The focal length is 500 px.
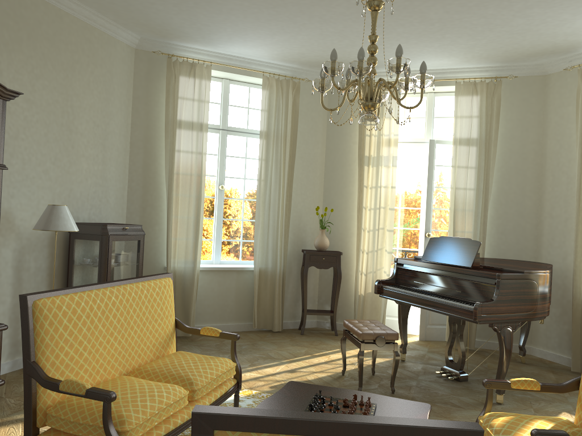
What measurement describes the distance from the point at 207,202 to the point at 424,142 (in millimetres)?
3142

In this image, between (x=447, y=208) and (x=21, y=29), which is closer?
(x=21, y=29)

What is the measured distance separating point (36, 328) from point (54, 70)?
3314mm

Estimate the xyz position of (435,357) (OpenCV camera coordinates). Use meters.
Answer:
(1.69, 1.63, 5.90)

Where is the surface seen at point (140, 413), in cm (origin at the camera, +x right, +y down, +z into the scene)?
(-74, 96, 247)

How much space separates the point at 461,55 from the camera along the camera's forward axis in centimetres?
604

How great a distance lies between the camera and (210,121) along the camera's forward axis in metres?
6.82

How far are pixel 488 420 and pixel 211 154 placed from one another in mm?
5081

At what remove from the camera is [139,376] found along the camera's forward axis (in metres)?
3.07

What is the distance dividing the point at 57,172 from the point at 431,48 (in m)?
4.33

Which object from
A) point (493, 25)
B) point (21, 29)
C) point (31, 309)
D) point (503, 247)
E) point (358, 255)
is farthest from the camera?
point (358, 255)

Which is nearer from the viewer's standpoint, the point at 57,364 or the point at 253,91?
the point at 57,364

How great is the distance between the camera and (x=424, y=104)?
7.08m

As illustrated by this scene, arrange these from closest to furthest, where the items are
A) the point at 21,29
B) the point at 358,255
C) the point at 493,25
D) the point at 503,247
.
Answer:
1. the point at 21,29
2. the point at 493,25
3. the point at 503,247
4. the point at 358,255

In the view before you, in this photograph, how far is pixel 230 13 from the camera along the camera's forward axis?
5.14m

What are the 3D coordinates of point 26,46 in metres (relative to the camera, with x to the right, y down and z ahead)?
(-2.43, -1.58, 4.63)

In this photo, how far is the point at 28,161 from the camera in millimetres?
4704

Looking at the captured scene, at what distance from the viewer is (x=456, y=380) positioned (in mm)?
5053

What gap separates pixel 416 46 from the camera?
19.1 ft

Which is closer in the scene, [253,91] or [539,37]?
[539,37]

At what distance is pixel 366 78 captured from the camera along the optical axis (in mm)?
2948

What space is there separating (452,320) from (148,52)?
4.68m

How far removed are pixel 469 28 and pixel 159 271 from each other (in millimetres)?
4484
